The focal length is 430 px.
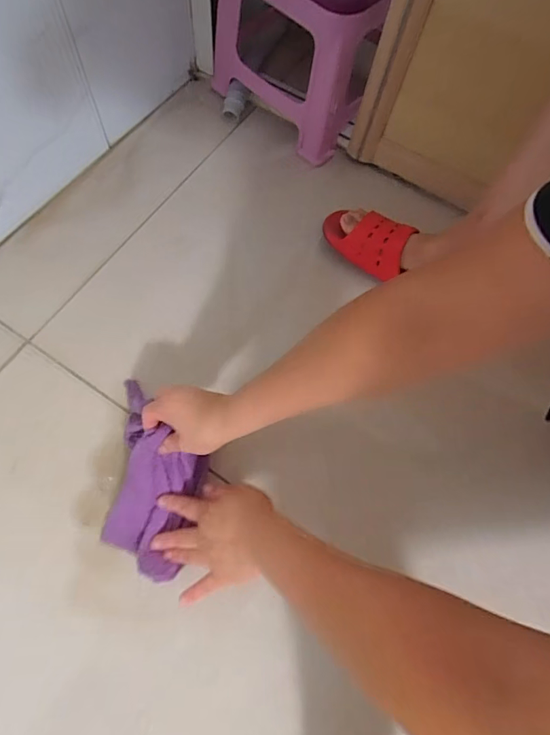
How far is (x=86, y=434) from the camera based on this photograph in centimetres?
59.4

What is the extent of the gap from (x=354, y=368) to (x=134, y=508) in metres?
0.337

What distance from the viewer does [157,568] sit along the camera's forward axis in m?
0.541

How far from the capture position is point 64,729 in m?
0.508

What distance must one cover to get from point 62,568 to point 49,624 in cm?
5.5

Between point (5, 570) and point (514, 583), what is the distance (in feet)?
2.021

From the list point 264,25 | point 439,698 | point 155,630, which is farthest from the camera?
point 264,25

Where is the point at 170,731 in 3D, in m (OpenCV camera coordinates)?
(-0.108, 0.364, 0.511)

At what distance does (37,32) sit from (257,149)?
0.404m

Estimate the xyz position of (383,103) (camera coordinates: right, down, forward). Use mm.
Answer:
(181, -443, 662)

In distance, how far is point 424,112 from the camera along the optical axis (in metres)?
0.666

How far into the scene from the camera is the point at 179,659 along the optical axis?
534 millimetres

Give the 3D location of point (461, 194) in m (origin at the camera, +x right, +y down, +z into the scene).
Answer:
(0.345, -0.327, 0.766)

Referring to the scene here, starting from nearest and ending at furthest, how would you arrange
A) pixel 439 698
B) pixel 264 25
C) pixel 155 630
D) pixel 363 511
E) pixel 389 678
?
pixel 439 698 < pixel 389 678 < pixel 155 630 < pixel 363 511 < pixel 264 25

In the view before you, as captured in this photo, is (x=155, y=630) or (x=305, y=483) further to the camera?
(x=305, y=483)

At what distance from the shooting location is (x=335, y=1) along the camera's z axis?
0.557 m

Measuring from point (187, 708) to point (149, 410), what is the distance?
1.018ft

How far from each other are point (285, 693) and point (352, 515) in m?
0.202

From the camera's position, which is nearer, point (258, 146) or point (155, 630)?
point (155, 630)

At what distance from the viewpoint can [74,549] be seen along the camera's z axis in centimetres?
56.1

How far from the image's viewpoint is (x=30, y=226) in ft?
2.287

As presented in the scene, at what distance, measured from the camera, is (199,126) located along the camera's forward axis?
2.739ft

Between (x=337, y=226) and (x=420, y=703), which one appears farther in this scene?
(x=337, y=226)
